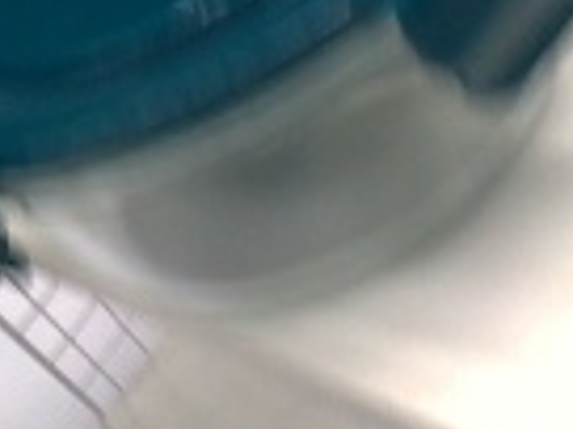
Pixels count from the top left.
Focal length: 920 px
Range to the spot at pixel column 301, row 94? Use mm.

Approximately 142 mm

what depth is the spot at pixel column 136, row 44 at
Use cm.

Approximately 15.9 cm

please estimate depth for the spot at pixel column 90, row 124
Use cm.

Approximately 15.1 cm

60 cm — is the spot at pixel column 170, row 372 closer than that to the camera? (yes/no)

Yes

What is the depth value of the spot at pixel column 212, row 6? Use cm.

Approximately 15.6 cm

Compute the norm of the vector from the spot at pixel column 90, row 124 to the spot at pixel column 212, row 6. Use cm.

Approximately 2.8 cm

